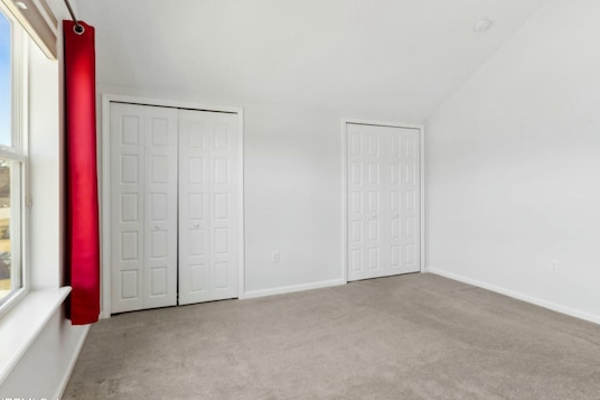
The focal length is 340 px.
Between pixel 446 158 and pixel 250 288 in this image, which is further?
pixel 446 158

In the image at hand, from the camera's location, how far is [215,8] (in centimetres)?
277

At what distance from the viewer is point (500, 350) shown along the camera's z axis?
8.50 feet

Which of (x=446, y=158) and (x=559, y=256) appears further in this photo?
(x=446, y=158)

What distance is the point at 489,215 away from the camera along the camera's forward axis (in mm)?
4069

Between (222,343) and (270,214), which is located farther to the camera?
(270,214)

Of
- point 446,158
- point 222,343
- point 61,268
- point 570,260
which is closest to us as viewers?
point 61,268

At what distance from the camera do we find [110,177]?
3.33m

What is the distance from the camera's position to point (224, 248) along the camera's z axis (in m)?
3.81

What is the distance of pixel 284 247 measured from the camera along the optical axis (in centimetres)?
406

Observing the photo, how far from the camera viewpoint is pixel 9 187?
1.88 m

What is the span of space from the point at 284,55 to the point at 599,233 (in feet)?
11.3

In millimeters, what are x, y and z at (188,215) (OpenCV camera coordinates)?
(-1185, 161, 3647)

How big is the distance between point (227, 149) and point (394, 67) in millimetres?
2137

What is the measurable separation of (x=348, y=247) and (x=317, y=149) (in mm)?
1336

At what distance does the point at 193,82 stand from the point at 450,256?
12.9ft

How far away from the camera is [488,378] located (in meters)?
2.22

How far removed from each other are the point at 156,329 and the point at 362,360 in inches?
70.9

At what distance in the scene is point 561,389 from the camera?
6.86ft

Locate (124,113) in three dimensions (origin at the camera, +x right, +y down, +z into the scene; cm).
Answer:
(-173, -86, 336)

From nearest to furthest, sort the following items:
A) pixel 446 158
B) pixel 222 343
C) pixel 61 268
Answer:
pixel 61 268 < pixel 222 343 < pixel 446 158

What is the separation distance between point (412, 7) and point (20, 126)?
10.5 feet

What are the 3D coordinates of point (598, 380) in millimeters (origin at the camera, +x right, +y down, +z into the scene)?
(1931, 1161, 2185)
